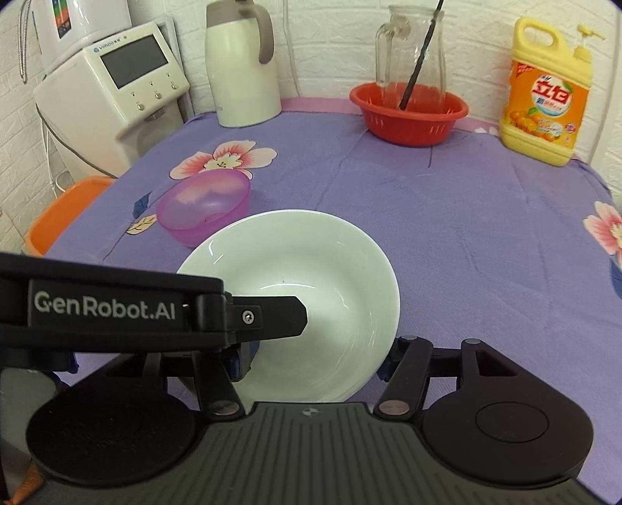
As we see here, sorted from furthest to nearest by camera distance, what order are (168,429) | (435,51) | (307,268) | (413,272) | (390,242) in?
(435,51)
(390,242)
(413,272)
(307,268)
(168,429)

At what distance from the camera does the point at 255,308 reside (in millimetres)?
89

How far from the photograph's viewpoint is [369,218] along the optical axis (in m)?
0.29

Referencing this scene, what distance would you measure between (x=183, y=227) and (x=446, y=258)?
0.27 metres

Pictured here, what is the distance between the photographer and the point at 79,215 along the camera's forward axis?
1.194 feet

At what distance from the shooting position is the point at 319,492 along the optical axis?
33 mm

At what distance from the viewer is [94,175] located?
24.02 inches

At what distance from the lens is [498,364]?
0.227 feet

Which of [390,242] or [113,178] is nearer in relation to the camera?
[390,242]

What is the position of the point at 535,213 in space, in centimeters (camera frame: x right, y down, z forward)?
(26.9, -4.7, 27.0)

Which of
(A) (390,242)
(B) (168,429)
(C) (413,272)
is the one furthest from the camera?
(A) (390,242)

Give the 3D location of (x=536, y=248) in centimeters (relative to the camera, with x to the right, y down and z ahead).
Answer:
(23.4, -0.5, 23.6)

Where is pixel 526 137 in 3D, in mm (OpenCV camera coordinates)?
(340, -183, 340)

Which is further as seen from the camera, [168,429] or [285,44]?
[285,44]

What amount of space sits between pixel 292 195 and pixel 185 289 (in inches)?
10.73

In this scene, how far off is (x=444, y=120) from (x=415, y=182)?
0.11 meters

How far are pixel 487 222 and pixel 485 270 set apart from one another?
7.0 centimetres

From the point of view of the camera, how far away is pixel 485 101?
41.7 cm

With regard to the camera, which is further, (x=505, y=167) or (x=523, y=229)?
(x=505, y=167)

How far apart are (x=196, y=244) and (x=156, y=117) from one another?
0.47 metres

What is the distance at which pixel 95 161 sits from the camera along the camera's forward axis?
565 millimetres

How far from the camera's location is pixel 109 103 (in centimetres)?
41.3

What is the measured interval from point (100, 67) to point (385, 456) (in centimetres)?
67.3
